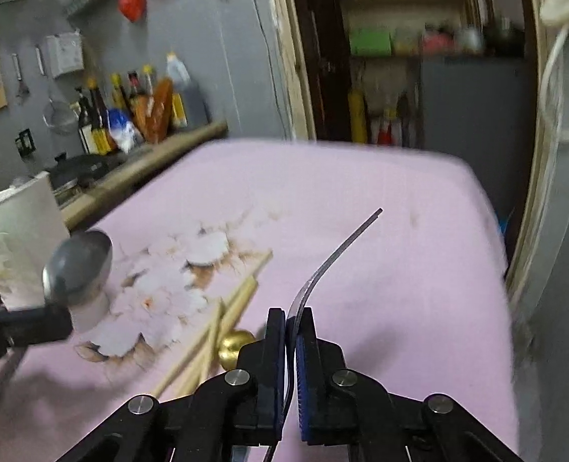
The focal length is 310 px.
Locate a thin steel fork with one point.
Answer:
(334,255)

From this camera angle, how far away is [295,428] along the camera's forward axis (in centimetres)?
12.9

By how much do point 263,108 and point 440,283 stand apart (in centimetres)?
77.9

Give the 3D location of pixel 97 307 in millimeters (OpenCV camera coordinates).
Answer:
(-163, 65, 229)

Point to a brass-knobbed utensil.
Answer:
(236, 346)

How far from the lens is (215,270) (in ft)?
0.867

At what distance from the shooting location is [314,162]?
1.395ft

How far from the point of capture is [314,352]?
0.090 m

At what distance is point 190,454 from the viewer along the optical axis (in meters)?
0.051

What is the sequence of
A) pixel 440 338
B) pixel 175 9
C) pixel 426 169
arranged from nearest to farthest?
pixel 440 338, pixel 426 169, pixel 175 9

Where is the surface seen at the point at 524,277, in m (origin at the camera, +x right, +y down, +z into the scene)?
(0.794, 0.151, 0.791)

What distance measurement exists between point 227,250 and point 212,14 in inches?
31.04

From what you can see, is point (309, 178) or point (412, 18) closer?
point (309, 178)

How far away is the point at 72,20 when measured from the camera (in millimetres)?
753

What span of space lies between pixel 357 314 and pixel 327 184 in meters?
0.203

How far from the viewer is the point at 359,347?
0.548ft

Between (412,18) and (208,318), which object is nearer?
(208,318)

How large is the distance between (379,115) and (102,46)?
5.294 feet

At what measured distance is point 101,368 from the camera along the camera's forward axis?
0.587 feet
